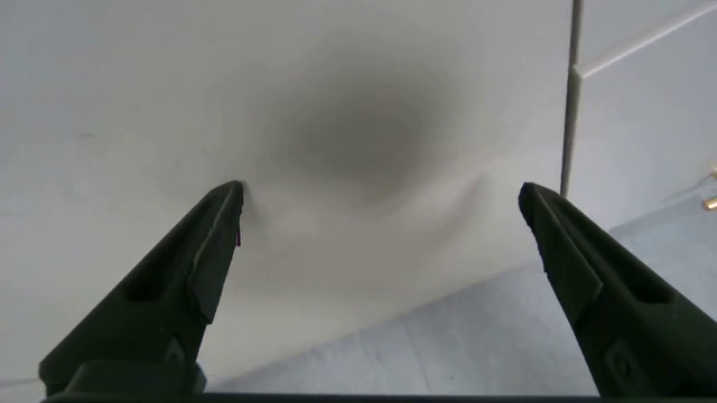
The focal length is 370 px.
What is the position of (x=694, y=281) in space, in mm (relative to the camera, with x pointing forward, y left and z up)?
(495, -460, -111)

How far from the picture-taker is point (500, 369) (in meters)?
0.57

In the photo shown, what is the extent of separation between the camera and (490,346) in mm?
583

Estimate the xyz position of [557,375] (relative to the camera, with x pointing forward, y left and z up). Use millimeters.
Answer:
(530, -293, -256)

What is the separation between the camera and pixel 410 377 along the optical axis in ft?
2.07

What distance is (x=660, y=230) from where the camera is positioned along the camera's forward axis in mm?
530

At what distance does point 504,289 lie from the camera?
0.59m

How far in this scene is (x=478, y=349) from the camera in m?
0.59

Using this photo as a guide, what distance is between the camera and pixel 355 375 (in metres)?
0.68

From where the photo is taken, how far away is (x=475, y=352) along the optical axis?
0.59 m

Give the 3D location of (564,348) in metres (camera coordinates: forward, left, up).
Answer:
(0.535, -0.305, -0.219)

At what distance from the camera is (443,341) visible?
61.9 cm
